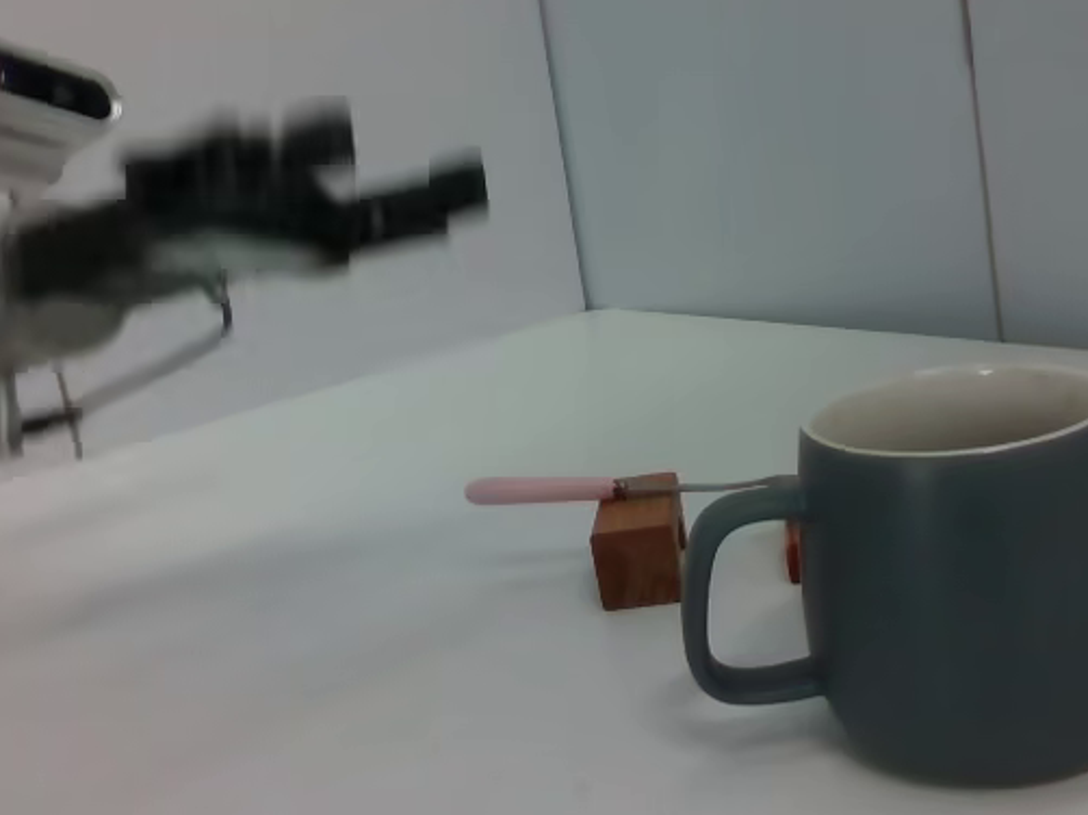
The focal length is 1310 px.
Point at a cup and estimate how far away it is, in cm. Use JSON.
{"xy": [991, 566], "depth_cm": 31.0}
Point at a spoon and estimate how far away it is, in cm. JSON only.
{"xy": [601, 488], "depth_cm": 49.9}
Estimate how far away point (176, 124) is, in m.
0.857
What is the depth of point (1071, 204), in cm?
71.2
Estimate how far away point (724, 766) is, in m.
0.359
